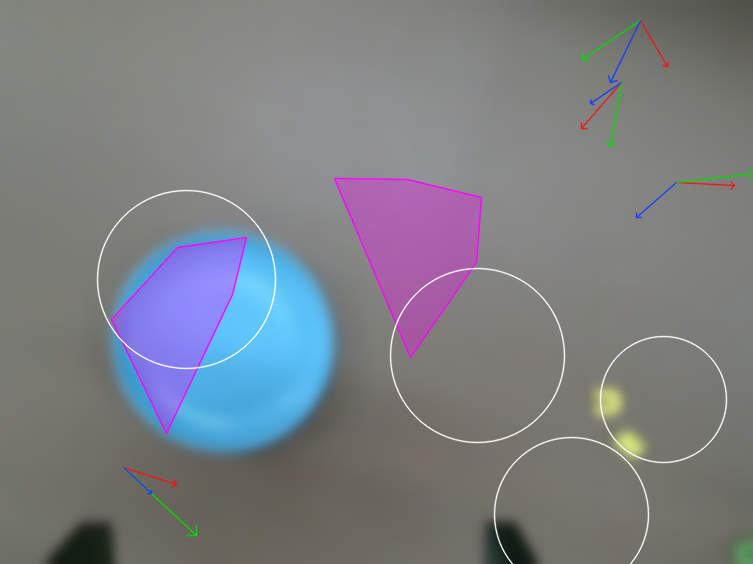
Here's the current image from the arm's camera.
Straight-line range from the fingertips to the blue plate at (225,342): 43 centimeters.
